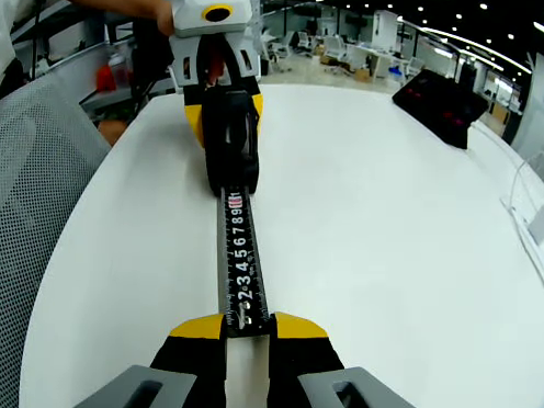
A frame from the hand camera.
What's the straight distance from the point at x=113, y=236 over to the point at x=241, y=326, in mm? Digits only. 130
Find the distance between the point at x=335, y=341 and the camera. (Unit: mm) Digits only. 117
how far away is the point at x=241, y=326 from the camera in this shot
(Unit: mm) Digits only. 109
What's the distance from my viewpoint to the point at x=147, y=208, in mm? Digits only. 184
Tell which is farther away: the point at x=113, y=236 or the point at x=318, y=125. point at x=318, y=125
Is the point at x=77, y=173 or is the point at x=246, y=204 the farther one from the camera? point at x=77, y=173
